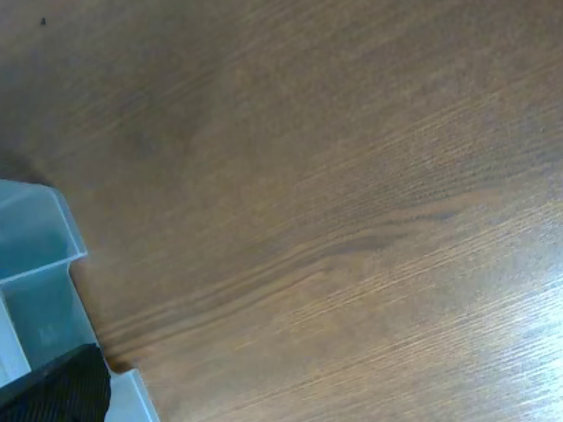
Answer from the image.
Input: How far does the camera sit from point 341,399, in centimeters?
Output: About 34.1 centimeters.
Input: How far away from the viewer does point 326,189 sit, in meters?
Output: About 0.335 meters.
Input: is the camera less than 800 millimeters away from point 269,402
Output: Yep.
